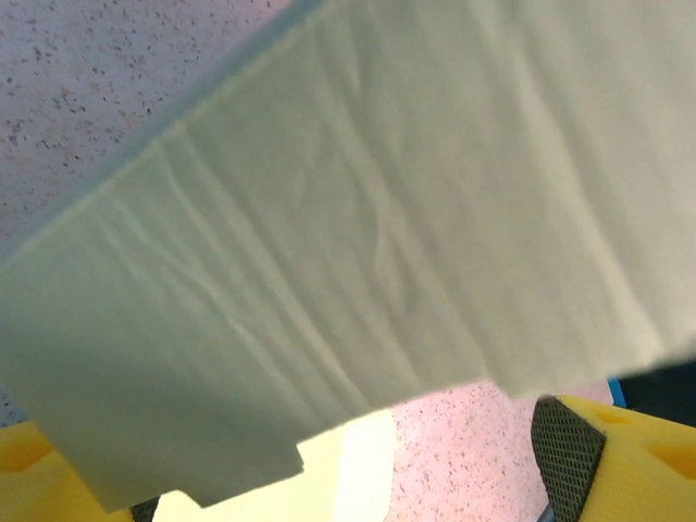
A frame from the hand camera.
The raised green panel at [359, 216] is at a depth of 1.7 inches.
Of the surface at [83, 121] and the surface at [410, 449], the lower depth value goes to the surface at [83, 121].
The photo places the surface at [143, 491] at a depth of 2.5 inches.
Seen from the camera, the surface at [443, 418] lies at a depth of 12.6 inches.
